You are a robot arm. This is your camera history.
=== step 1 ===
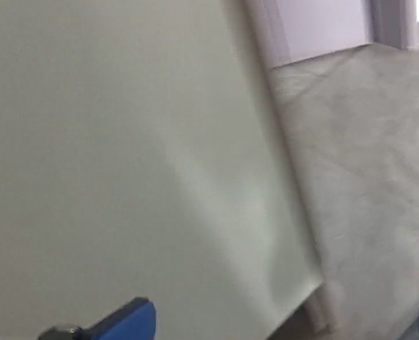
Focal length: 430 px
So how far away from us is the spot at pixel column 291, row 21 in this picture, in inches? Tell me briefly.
Close to 44.3 inches.
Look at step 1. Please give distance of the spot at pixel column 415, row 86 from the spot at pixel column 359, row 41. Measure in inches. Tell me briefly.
10.2 inches
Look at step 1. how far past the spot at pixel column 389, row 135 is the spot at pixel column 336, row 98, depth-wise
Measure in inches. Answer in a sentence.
The gap is 6.0 inches.
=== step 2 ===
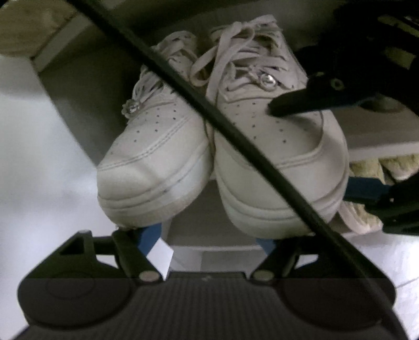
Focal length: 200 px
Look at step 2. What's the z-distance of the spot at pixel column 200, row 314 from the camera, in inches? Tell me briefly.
Somewhere near 1.7 inches.
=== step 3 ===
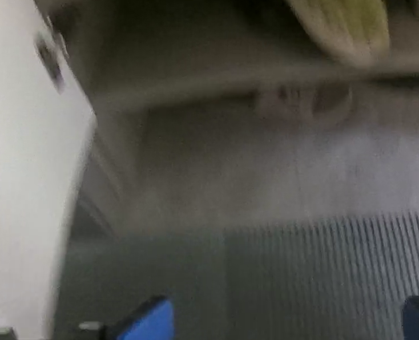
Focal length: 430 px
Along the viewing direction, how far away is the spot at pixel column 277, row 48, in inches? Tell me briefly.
20.9 inches or so.
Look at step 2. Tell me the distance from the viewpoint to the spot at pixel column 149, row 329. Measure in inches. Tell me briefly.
Around 1.4 inches.
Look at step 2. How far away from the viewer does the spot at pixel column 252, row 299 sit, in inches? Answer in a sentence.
The spot at pixel column 252, row 299 sits about 1.9 inches away.
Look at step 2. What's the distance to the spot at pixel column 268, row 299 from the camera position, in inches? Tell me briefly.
Roughly 1.9 inches.
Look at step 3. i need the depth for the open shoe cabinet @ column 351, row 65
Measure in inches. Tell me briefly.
Estimated at 19.2 inches.
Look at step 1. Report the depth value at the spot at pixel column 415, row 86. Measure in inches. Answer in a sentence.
I'd estimate 38.9 inches.
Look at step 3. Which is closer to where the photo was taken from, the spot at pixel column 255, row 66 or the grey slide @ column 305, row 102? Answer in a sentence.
I'd say the spot at pixel column 255, row 66.
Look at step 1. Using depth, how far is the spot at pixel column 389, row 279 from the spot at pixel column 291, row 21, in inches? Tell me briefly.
Roughly 30.3 inches.
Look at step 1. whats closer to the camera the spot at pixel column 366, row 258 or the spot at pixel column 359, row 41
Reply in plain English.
The spot at pixel column 366, row 258, by the look of it.
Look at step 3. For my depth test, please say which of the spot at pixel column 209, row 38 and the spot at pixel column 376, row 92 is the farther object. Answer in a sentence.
It would be the spot at pixel column 376, row 92.
